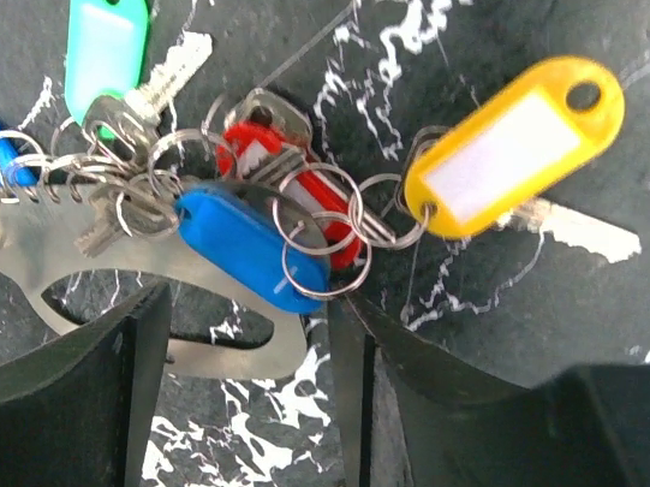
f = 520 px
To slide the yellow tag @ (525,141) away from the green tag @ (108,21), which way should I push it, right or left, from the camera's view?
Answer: Right
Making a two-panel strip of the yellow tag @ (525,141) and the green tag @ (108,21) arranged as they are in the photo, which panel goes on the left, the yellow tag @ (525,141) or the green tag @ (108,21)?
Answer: The green tag
